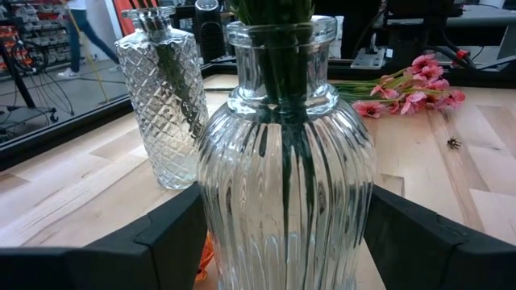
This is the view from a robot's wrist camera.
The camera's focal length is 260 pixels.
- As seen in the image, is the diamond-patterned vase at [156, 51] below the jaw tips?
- No.
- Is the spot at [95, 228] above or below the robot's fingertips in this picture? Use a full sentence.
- The spot at [95, 228] appears below the robot's fingertips in the picture.
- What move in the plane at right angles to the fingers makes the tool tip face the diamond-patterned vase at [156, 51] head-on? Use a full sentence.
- To line the gripper up with the diamond-patterned vase, it should move 0.077 m to the left and 0.056 m up.
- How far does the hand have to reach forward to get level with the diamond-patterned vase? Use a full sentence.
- Measured along the approach axis, the fingertips are short of the diamond-patterned vase by 0.080 m.
